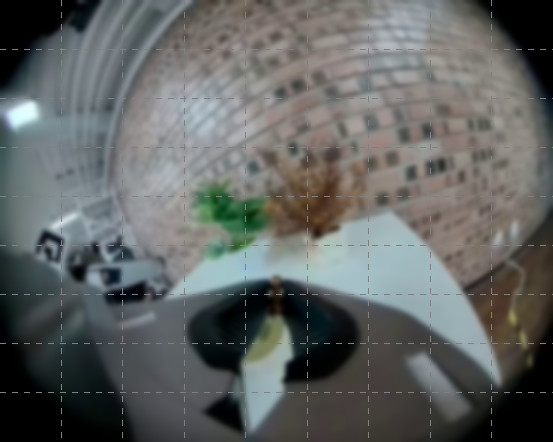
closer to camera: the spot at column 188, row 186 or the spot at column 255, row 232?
spot at column 255, row 232

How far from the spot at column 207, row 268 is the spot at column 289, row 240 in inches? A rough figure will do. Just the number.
14

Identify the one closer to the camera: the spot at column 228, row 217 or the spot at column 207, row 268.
spot at column 228, row 217

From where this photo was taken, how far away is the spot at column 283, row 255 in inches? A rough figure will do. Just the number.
15

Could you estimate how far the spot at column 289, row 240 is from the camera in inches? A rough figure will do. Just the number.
18

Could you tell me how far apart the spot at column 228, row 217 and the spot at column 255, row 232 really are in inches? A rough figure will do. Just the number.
4

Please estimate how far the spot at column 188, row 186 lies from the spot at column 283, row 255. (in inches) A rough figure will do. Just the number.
22

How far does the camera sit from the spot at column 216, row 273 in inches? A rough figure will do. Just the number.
17

